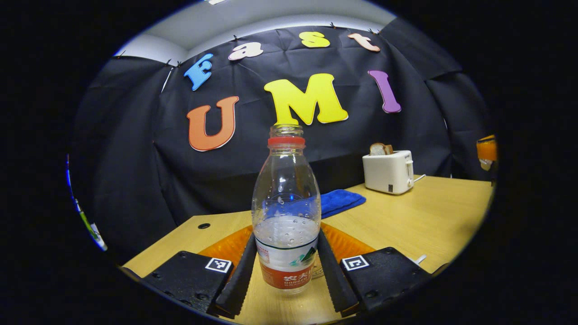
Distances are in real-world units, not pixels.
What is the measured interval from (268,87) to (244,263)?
675 mm

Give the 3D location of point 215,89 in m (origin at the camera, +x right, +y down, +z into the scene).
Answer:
(-0.381, -0.445, 0.576)

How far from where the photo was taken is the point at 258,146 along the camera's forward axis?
0.56 meters

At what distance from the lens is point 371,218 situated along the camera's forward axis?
0.30 m

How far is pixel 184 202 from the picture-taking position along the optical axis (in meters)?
0.56

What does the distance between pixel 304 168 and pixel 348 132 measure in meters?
0.54

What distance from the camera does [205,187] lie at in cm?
55.7

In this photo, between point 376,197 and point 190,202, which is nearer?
point 376,197

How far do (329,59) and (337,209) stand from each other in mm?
806

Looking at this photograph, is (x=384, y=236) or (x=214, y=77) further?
(x=214, y=77)

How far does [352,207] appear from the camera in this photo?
39.1 cm

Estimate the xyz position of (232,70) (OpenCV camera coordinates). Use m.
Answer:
(-0.302, -0.581, 0.573)

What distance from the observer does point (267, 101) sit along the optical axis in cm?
56.0

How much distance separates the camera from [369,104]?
0.53 metres

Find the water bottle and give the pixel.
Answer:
(286, 212)

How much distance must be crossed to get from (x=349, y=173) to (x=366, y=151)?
0.14 m

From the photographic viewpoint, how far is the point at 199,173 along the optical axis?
1.795 feet
